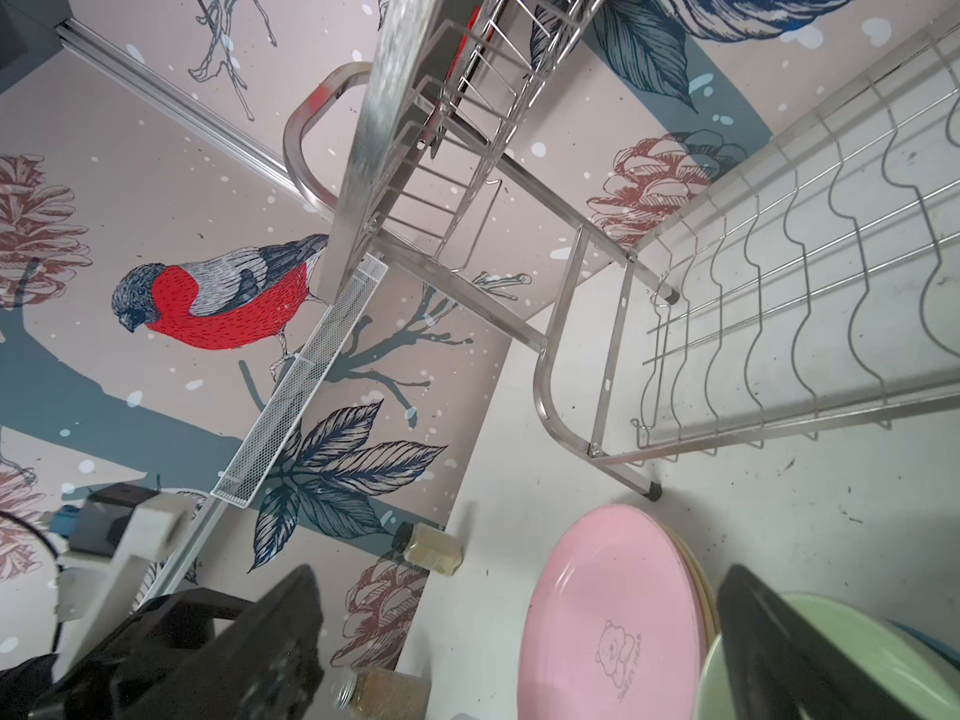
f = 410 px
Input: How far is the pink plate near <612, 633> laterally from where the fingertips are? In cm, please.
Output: right by 7.6
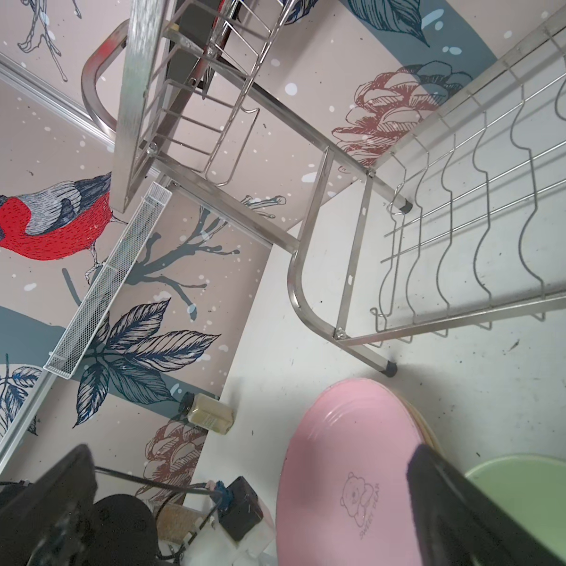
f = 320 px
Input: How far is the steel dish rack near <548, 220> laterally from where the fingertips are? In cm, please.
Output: right by 26.3
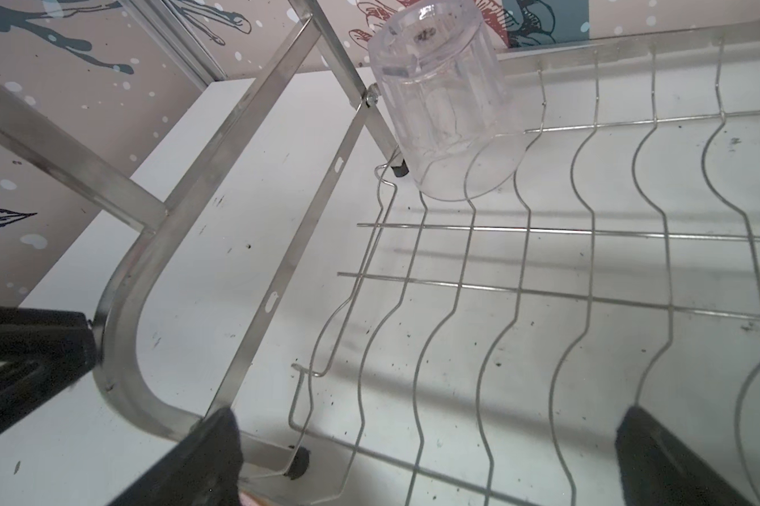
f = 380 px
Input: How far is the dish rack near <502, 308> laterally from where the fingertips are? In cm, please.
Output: right by 4.9
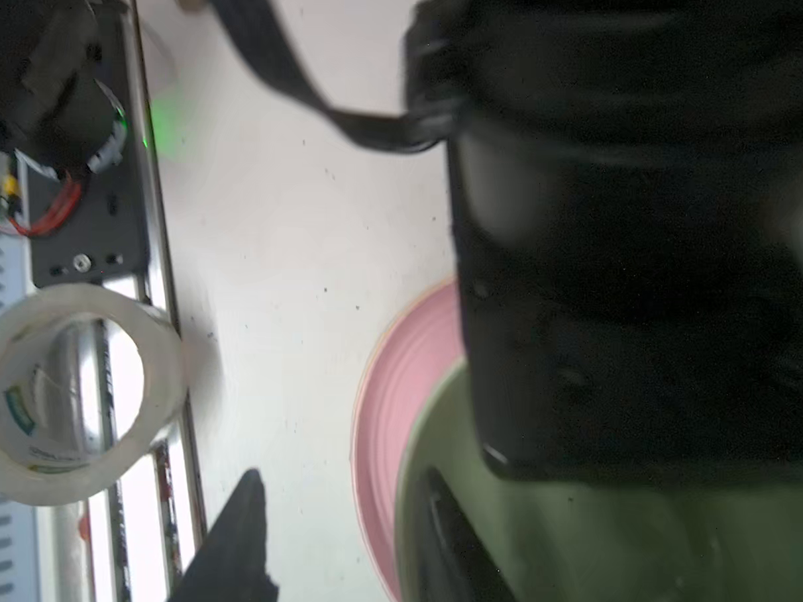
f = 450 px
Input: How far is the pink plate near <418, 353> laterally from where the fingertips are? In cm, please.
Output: right by 4.7
